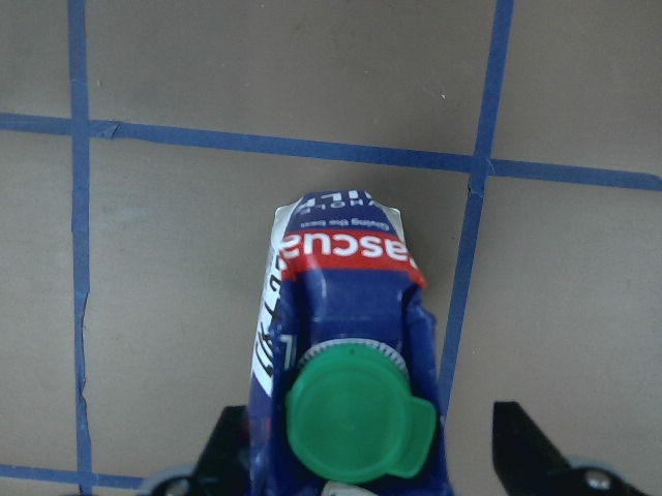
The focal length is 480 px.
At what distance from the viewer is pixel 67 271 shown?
300 millimetres

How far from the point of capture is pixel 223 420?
140mm

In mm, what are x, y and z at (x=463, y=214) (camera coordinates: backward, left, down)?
(-291, -79, -20)

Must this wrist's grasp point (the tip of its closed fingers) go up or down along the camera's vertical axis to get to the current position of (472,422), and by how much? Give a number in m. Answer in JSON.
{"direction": "down", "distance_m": 0.059}

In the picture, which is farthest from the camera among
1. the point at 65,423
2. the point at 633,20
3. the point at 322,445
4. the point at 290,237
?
the point at 65,423

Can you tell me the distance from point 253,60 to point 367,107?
0.070m

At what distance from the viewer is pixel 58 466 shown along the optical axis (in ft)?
1.086

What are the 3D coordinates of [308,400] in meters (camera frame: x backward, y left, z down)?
(-0.112, 0.006, 0.036)

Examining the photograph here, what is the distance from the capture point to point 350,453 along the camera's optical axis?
0.111 m

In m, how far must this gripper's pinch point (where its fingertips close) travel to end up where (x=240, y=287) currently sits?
0.161

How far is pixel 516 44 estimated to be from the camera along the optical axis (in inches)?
10.61

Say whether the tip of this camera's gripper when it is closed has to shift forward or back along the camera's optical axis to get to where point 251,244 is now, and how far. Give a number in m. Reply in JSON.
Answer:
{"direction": "forward", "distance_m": 0.135}

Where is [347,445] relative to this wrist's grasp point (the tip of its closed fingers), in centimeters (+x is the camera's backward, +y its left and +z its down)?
(4.9, 0.9, -1.2)

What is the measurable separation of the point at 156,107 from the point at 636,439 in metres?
0.377

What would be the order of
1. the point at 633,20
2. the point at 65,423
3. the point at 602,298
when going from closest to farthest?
the point at 633,20 → the point at 602,298 → the point at 65,423

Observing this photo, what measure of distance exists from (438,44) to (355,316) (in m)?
0.205

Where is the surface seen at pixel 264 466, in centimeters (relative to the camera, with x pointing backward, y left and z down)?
(-11.4, 1.6, 5.2)

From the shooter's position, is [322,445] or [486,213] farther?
[486,213]

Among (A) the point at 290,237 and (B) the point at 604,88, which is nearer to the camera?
(A) the point at 290,237

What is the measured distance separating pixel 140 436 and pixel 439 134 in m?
0.277

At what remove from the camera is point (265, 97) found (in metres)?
0.276

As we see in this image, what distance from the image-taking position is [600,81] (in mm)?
274

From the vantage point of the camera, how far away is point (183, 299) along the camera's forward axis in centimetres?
30.3

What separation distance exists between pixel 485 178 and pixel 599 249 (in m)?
0.085

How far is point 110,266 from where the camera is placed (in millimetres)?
299

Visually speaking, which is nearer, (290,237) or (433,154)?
(290,237)

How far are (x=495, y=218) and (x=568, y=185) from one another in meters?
0.046
